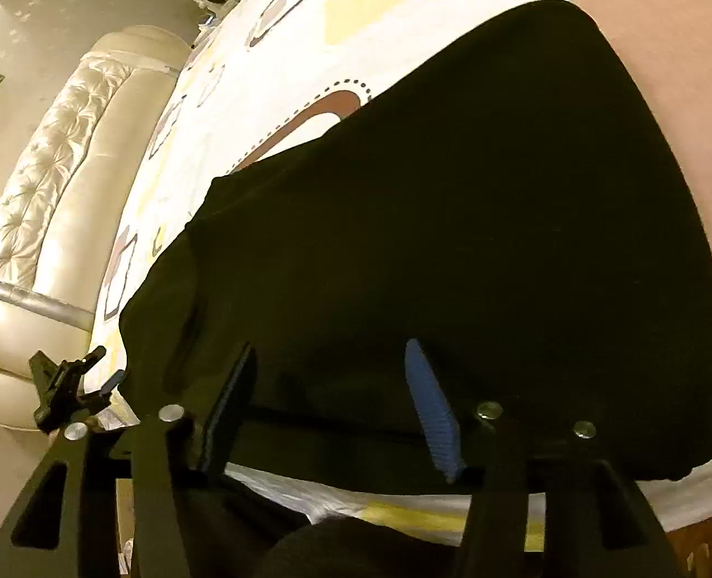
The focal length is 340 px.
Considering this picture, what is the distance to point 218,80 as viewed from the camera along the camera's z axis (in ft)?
1.887

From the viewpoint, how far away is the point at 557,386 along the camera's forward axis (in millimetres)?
90

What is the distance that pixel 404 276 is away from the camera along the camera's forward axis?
0.432 ft

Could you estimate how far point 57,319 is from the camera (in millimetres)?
771

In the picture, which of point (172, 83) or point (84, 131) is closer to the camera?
point (84, 131)

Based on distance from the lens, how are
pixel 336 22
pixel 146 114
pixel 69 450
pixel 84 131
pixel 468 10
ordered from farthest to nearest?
pixel 146 114 > pixel 84 131 > pixel 336 22 > pixel 468 10 > pixel 69 450

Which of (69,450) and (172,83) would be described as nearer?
(69,450)

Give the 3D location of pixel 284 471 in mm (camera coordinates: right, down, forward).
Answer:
(-35, 93, 152)

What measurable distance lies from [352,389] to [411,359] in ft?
0.136

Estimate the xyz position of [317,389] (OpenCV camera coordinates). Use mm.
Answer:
(-17, 46, 151)

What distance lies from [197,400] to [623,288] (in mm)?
128

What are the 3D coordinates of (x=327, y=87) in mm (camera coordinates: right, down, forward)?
(-21, -161, 239)

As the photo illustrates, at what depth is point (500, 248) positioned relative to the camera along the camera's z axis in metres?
0.110

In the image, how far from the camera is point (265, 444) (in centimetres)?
16.7

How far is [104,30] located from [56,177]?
129.0 cm

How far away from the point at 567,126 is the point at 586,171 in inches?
0.71

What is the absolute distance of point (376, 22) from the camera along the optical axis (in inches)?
8.65

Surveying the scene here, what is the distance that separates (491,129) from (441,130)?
0.022m

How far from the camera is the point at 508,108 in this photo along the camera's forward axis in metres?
0.107

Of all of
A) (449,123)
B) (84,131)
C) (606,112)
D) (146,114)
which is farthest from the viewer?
(146,114)

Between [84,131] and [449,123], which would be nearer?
[449,123]

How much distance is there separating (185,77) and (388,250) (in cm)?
147.0

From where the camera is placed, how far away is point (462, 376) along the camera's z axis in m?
0.111
